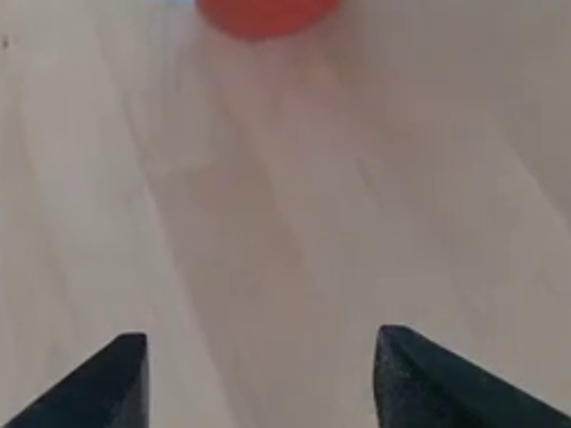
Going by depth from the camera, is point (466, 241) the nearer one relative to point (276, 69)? yes
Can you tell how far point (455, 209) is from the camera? about 30.1 cm
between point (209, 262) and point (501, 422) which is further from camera point (209, 262)
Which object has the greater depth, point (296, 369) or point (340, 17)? point (340, 17)
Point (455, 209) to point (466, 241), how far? about 1.5 cm
